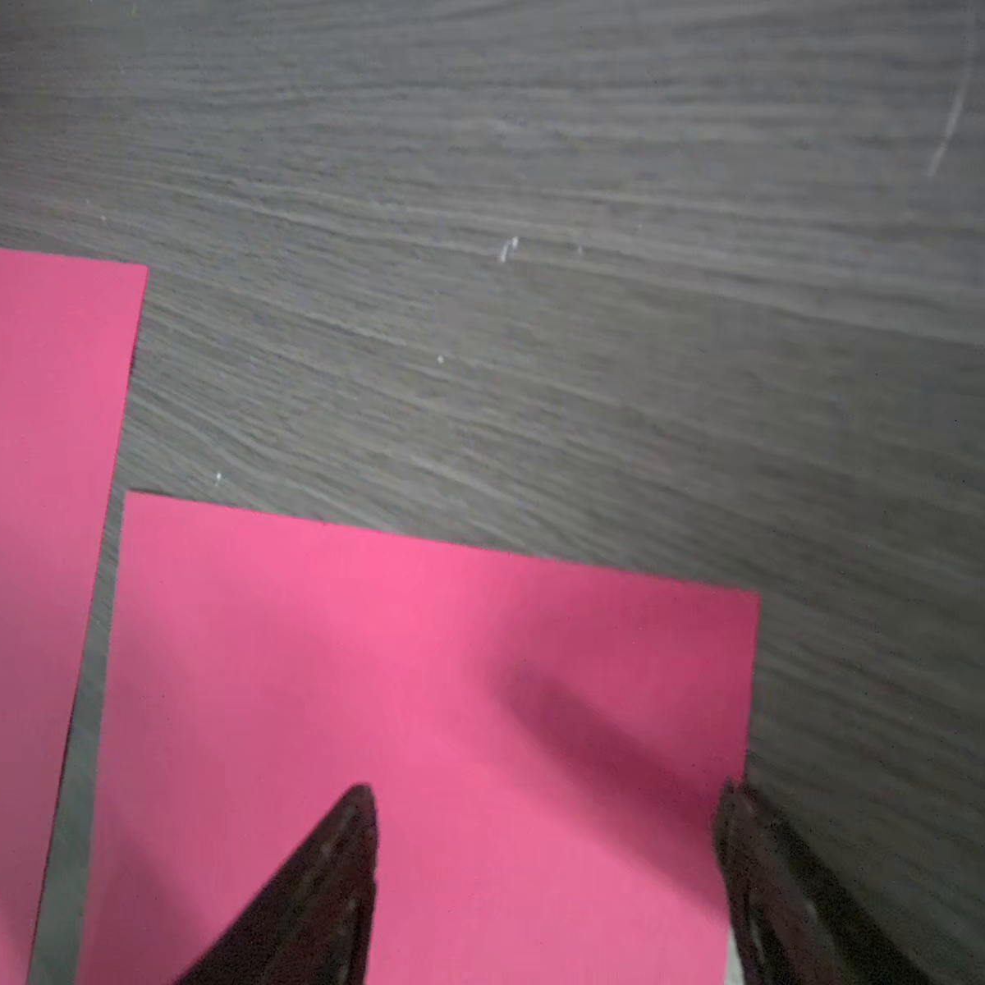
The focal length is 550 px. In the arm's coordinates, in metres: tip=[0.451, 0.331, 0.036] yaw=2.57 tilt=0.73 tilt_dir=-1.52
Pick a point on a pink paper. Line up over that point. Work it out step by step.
Pink paper: at (31, 322)
Spot straight below the gripper: (599, 785)
Gap right in the image: about -0.245 m
Gap up in the image: about 0.128 m
Image right, in the arm's axes = (cos(yaw), sin(yaw)) = (cos(2.57), sin(2.57)) = (-0.841, 0.541)
Image up, in the arm's axes = (-sin(yaw), cos(yaw)) = (-0.541, -0.841)
Move = gap right * image right + gap up * image up = -0.245 * (-0.841, 0.541) + 0.128 * (-0.541, -0.841) = (0.137, -0.240) m
Target = tip + move = (0.451, 0.331) + (0.137, -0.240) = (0.588, 0.091) m
Length of the move = sqrt(0.137^2 + (-0.240)^2) = 0.276 m
Lined up before the move (within 0.02 m)? 0.276 >= 0.02, so no
